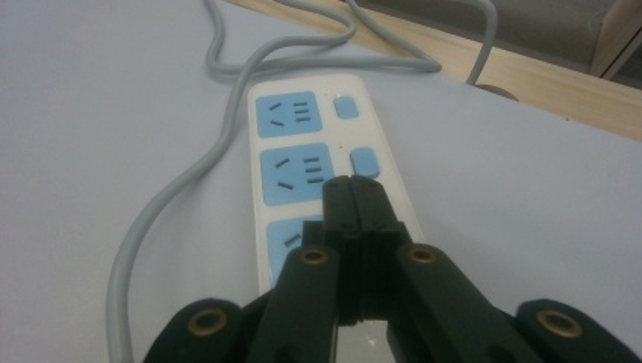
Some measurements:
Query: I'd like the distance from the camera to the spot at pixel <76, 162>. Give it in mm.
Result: It's about 204 mm away.
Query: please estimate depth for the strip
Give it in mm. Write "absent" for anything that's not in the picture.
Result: Somewhere near 161 mm.
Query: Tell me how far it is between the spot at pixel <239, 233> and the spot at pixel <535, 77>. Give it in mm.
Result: approx 279 mm
